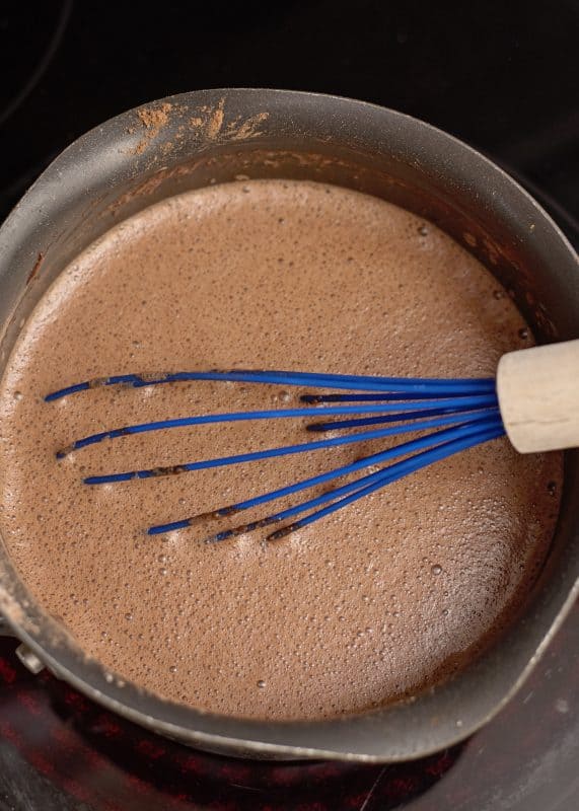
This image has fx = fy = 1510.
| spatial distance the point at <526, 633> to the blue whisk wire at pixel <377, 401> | 3 inches |
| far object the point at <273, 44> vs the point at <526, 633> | the point at <273, 44> |
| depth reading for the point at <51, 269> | 18 inches |
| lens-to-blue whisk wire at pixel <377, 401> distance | 17 inches |
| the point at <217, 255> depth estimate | 18 inches |
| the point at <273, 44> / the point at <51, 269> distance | 5 inches |
